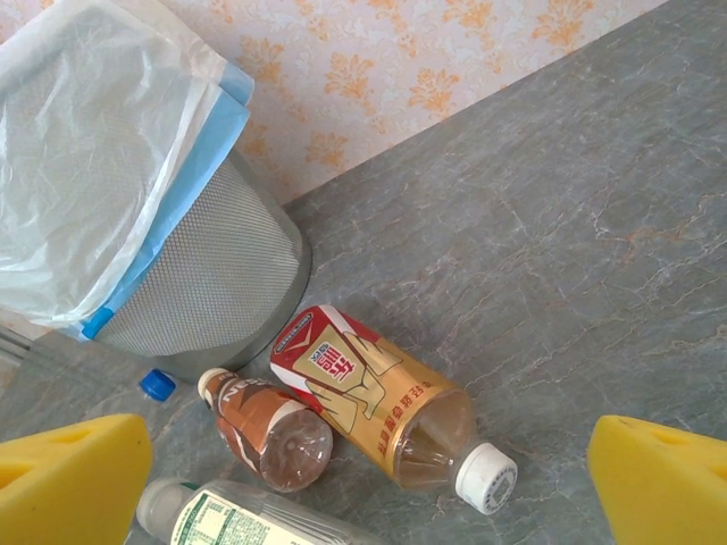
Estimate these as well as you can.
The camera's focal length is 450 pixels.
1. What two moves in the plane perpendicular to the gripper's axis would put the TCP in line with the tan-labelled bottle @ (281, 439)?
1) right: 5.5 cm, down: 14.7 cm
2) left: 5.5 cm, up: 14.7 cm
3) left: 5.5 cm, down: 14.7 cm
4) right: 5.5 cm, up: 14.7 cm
3
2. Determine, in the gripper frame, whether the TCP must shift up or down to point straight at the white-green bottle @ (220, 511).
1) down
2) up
1
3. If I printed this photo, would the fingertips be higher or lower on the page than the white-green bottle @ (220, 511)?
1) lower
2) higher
2
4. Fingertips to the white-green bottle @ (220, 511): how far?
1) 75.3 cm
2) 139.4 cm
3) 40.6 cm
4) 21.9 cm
4
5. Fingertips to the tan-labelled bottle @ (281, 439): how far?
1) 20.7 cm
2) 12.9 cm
1
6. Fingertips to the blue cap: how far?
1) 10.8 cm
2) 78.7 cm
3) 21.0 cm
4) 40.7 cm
4
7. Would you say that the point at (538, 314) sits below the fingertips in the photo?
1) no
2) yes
1
